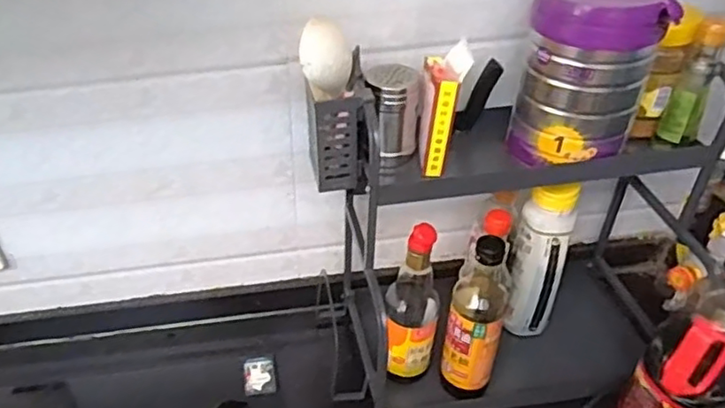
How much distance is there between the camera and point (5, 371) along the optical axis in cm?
88.7

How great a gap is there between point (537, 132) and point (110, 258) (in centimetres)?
58.7

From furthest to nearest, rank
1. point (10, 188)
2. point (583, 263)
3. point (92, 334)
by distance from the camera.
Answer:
point (583, 263)
point (92, 334)
point (10, 188)

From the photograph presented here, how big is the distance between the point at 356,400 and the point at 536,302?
280mm

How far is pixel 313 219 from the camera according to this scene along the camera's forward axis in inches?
34.15

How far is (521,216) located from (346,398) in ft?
1.103

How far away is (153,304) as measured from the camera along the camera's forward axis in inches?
35.57

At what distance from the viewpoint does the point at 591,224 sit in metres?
0.999

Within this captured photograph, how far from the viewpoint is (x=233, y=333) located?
37.52 inches

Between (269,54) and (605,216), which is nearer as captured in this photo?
(269,54)

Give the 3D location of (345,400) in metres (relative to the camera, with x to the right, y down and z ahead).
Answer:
(-0.024, 0.266, 0.825)

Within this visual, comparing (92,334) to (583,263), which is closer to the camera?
(92,334)

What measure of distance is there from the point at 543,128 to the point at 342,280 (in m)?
0.389

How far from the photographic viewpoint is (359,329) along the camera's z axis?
2.993ft

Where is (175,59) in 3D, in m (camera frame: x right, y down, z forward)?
(-0.215, -0.166, 0.681)

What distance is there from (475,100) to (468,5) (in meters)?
0.110

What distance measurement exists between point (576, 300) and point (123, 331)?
0.703 meters

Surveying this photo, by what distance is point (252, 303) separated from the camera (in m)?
0.935

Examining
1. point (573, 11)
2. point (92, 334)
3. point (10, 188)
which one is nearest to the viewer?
point (573, 11)

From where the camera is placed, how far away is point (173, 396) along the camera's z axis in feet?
3.149

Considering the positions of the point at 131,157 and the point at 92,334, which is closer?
the point at 131,157

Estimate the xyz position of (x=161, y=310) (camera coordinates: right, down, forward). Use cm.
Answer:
(-31.2, 16.5, 91.2)

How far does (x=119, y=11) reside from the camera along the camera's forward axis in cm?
65.6
